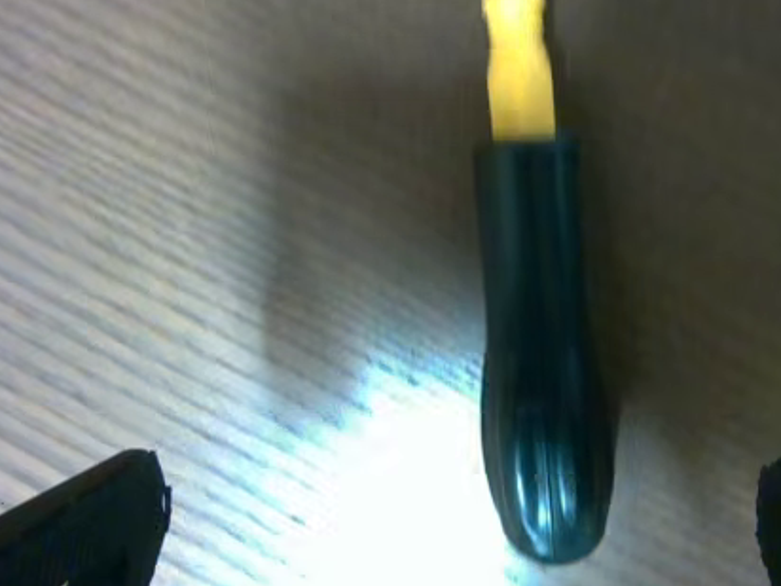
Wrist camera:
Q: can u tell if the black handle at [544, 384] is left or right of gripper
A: right
